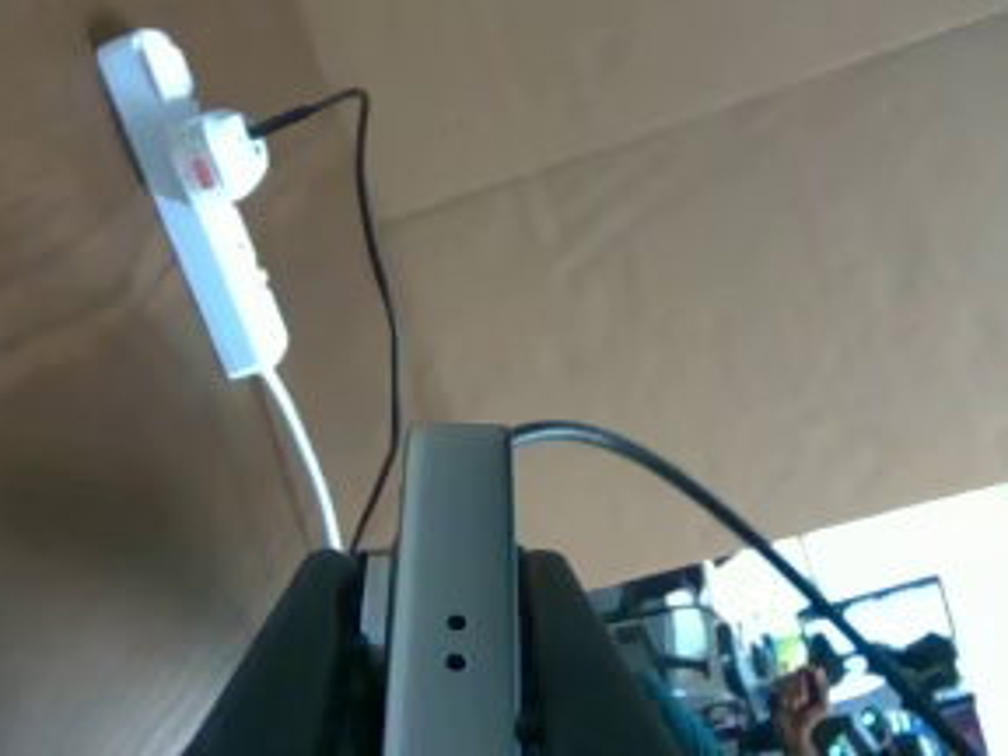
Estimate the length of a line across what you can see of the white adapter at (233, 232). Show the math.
Physical span ≈ 20.5 cm
Opposite edges: (147, 29), (284, 351)
Apparent span = √((284 - 147)² + (351 - 29)²) = 350 px
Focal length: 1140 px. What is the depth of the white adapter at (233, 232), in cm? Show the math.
Distance from the camera = focal length × physical span / apparent span = 1140 × 20.5 / 350 = 66.8 cm
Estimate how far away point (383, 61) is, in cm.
103.6
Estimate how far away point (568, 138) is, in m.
1.011
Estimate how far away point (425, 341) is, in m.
1.066
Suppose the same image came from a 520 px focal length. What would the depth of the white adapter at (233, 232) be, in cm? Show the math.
Distance from the camera = focal length × physical span / apparent span = 520 × 20.5 / 350 = 30.5 cm
